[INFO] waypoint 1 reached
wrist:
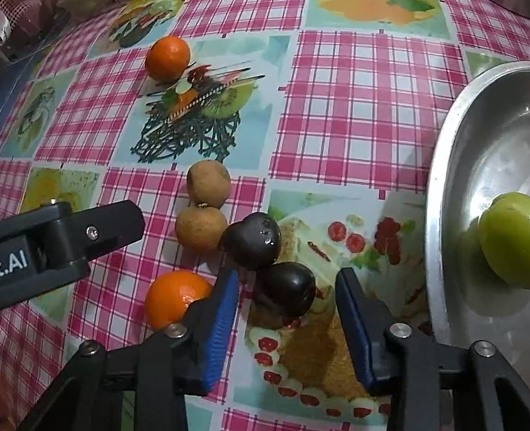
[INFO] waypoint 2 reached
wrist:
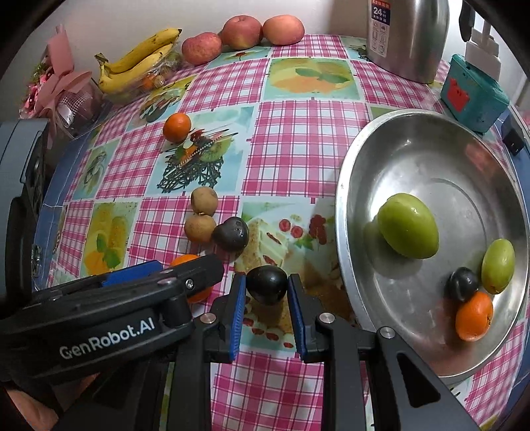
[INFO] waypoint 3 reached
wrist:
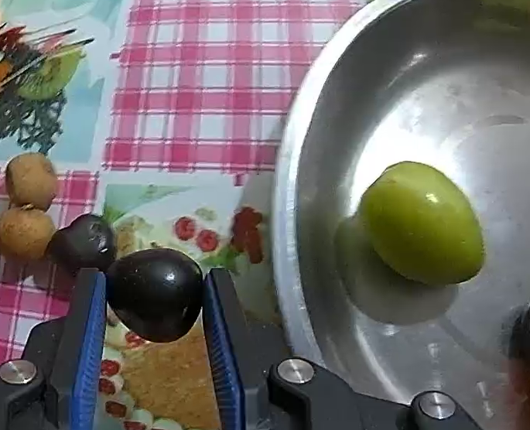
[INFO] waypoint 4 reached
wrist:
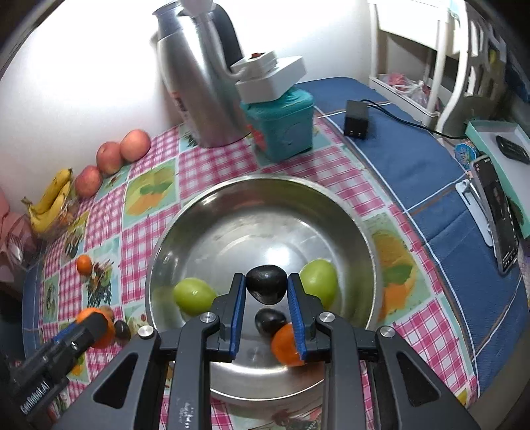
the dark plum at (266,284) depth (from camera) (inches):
4.5
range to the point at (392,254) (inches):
7.4
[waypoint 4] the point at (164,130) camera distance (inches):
16.0
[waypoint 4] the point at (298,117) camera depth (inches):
8.7
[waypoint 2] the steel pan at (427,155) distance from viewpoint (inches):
5.6
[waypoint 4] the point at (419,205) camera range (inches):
8.2
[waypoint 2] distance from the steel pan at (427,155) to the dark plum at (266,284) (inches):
7.6
